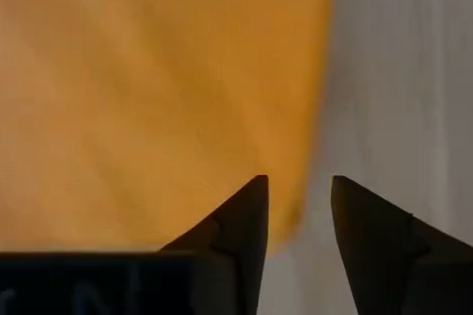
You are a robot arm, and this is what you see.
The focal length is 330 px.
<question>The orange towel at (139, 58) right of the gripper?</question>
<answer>no</answer>
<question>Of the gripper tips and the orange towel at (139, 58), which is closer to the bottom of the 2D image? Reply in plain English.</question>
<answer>The gripper tips are closer to the bottom edge than the orange towel at (139, 58).</answer>
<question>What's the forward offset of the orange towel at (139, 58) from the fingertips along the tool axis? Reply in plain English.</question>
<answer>0.038 m or so.</answer>
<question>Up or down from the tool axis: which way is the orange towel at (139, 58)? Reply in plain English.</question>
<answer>Shift up.</answer>
